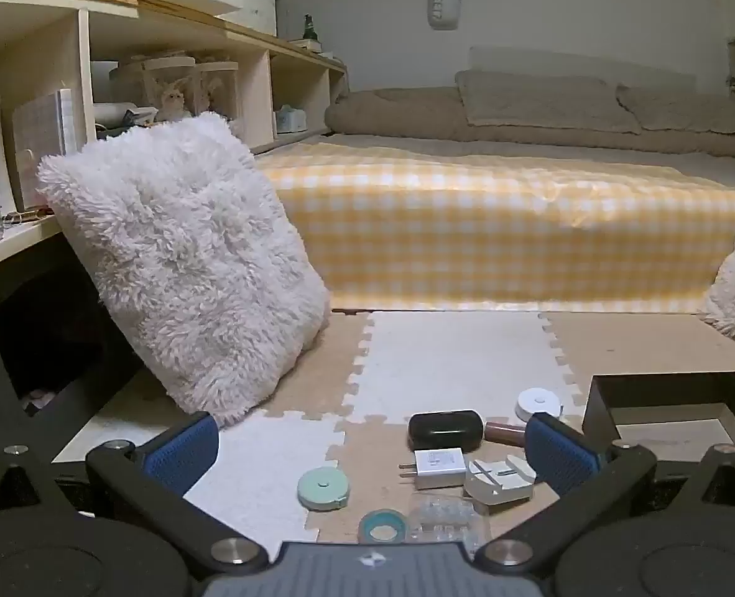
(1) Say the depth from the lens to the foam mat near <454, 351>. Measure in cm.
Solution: 65.0 cm
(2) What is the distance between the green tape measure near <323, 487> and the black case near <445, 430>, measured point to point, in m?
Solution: 0.137 m
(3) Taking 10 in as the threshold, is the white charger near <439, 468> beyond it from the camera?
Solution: Yes
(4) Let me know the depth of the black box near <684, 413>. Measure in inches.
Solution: 17.2 in
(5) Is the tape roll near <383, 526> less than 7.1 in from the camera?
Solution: No
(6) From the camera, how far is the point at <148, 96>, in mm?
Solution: 724 mm
